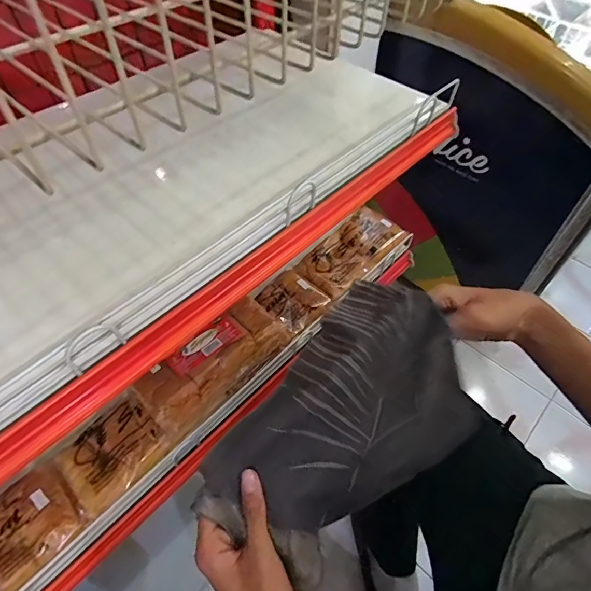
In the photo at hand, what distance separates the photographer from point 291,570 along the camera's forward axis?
0.385 meters

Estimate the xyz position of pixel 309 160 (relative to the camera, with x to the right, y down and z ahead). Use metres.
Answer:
(0.018, -0.171, 0.521)

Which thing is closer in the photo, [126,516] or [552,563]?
[552,563]

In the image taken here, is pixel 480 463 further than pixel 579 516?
Yes

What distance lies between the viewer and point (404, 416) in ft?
1.489

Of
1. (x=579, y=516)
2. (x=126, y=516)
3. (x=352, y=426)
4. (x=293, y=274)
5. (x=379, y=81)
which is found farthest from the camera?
(x=293, y=274)

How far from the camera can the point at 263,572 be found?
368mm

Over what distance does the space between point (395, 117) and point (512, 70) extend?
0.389 m

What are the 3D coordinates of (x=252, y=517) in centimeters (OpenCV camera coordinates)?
(-3.9, 20.2, 38.4)

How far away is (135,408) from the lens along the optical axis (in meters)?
0.578

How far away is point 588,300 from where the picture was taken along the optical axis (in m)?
1.463

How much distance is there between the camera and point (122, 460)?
54.5cm

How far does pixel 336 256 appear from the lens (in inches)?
29.75

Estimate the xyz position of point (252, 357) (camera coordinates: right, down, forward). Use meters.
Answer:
(-0.060, 0.087, 0.586)

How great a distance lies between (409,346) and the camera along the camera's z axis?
1.431 ft

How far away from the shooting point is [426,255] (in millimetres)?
1199

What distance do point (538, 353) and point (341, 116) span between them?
0.393 m

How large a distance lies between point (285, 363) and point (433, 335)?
28.2 centimetres

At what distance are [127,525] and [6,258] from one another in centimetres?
38.0

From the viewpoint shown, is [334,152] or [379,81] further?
[379,81]

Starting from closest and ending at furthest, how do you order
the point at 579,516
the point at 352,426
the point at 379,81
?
the point at 352,426, the point at 579,516, the point at 379,81

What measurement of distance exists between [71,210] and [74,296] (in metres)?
0.129

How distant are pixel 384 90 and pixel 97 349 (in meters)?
0.531
